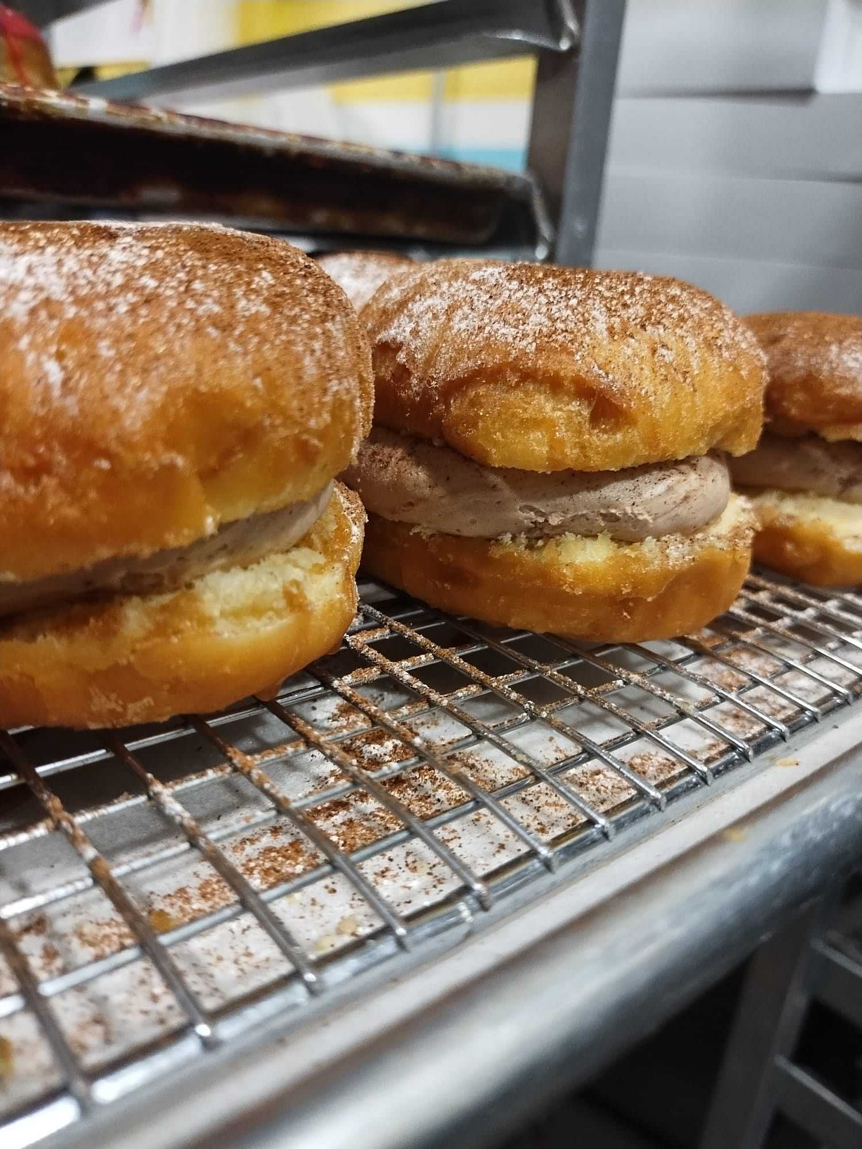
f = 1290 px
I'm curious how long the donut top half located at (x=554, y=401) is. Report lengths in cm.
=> 8.5
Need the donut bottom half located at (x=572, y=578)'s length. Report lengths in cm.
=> 8.5
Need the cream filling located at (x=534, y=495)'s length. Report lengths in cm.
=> 8.6
